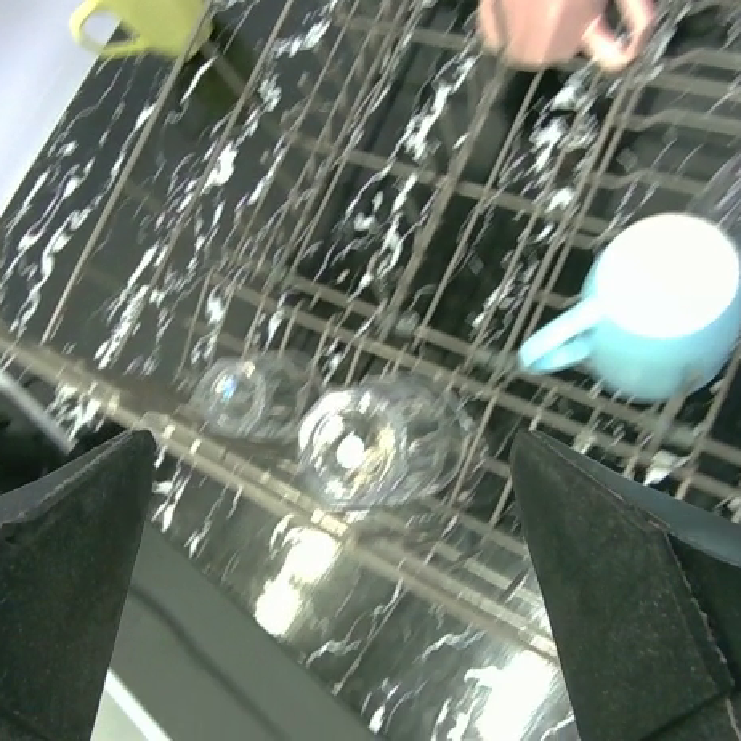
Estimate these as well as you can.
Which side of centre, left or right, is the only one the handle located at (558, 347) is absent from?
left
Turn this picture through a half turn: is the pink mug then on the left or right of it?
left
If this picture were rotated 90 degrees counterclockwise, which of the handle or the pink mug would be further left?
the pink mug
Would nudging the handle a little to the left in the camera's view make the gap between the handle and the gripper smaller or larger?
smaller
